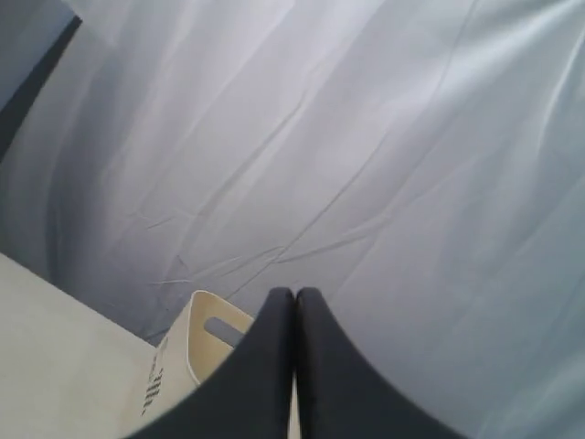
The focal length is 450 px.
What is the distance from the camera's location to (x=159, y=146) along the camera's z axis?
823 mm

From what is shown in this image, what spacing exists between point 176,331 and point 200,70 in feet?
1.514

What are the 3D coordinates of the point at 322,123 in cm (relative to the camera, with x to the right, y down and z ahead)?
(5.6, -13.7, 81.2)

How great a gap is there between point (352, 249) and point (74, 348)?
49.4cm

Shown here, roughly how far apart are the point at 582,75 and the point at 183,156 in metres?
0.724

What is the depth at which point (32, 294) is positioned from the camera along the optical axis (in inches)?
24.68

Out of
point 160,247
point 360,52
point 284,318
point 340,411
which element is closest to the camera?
point 340,411

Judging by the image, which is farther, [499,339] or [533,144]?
[499,339]

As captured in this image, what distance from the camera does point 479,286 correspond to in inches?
34.53

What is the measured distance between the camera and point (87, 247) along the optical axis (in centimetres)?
87.7

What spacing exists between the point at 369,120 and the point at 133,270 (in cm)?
52.4

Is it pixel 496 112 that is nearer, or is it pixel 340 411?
pixel 340 411

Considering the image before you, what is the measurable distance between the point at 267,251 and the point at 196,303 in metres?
0.257

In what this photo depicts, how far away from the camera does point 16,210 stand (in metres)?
0.917

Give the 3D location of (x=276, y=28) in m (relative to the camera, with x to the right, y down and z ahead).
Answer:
(-0.026, -0.294, 0.781)

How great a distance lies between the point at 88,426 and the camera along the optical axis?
497mm

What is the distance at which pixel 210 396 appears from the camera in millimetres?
69

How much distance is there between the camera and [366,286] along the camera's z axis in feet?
2.896

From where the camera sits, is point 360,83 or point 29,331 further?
point 360,83

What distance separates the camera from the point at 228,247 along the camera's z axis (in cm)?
85.2

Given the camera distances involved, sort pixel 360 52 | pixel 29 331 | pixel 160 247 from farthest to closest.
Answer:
pixel 160 247
pixel 360 52
pixel 29 331

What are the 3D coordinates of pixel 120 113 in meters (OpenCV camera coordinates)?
(-0.314, -0.156, 0.830)

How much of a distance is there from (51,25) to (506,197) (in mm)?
925
